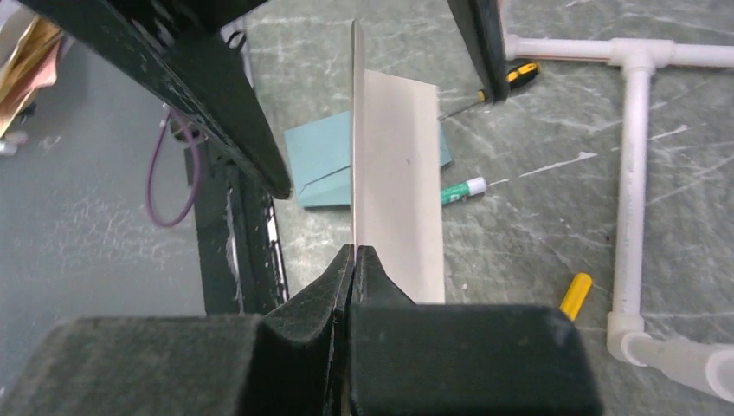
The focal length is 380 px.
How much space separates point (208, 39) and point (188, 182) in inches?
19.05

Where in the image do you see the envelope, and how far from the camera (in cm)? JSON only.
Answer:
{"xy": [321, 165], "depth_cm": 53.5}

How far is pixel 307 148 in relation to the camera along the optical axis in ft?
1.792

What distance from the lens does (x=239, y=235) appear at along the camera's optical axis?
1.740 feet

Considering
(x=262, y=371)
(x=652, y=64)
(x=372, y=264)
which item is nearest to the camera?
(x=262, y=371)

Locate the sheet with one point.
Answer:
(399, 191)

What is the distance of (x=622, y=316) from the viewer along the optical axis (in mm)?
400

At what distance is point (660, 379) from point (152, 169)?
0.725 meters

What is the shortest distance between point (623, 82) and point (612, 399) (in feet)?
1.281

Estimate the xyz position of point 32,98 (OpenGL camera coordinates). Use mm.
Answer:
(-580, 183, -632)

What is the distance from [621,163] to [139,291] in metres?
0.666

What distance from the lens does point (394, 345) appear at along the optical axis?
0.032 meters

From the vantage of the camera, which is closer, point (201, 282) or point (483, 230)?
point (483, 230)

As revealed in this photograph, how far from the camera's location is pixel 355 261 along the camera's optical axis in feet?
0.403

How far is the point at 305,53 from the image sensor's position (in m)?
0.595

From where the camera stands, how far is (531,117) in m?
0.503

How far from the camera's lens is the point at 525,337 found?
0.032m

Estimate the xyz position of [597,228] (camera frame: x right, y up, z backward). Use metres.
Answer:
(0.272, -0.027, -0.453)

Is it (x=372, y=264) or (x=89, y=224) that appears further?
(x=89, y=224)
